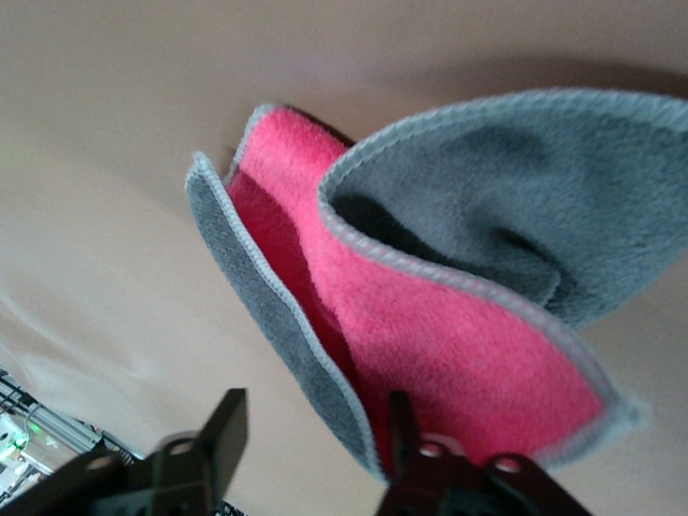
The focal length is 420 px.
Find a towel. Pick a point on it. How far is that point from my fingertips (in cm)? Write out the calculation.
Where the fingertips would meet: pixel (319, 411), depth ≈ 16.4 cm
Towel: pixel (452, 312), depth ≈ 12.4 cm
Ahead = object depth - fingertip depth = 12.4 - 16.4 = -4.0 cm
Right of the fingertips ≈ 4.2 cm
Down from the fingertips ≈ -4.4 cm
Straight-line distance = sqrt(ahead^2 + right^2 + down^2) = sqrt((-4.0)^2 + 4.2^2 + (-4.4)^2) = 7.3 cm
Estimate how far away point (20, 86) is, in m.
0.225
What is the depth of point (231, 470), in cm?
14.1
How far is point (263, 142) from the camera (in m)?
0.155
